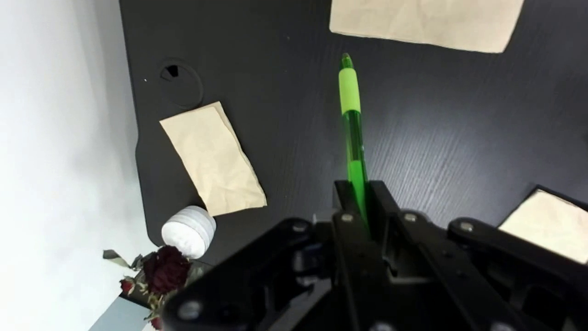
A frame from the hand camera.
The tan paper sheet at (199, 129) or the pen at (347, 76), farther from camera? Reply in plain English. Of the pair the tan paper sheet at (199, 129) and the pen at (347, 76), the one farther out is the tan paper sheet.
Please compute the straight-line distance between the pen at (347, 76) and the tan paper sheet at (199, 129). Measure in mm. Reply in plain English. The actual distance between the pen at (347, 76) and the tan paper sheet at (199, 129) is close to 321 millimeters.
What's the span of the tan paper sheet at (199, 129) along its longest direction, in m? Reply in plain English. Physically, the tan paper sheet at (199, 129) is about 0.165 meters in length.
